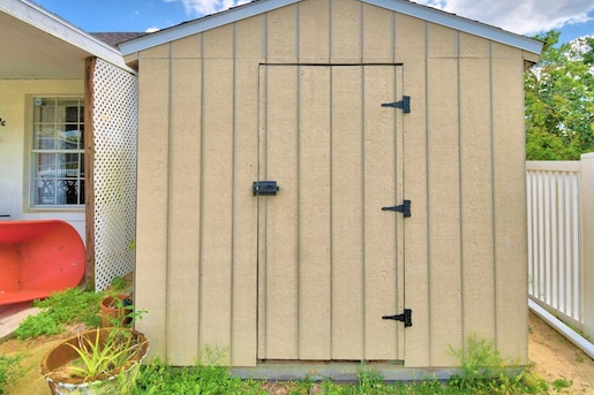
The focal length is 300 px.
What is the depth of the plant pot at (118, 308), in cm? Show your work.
Endpoints: (114, 294), (114, 326)
Real size ≈ 25.7 cm
Size in pixels = 326 - 294 = 32 px
Distance from the camera = focal length · real size / size in pixels = 300 · 25.7 / 32 = 240.9 cm
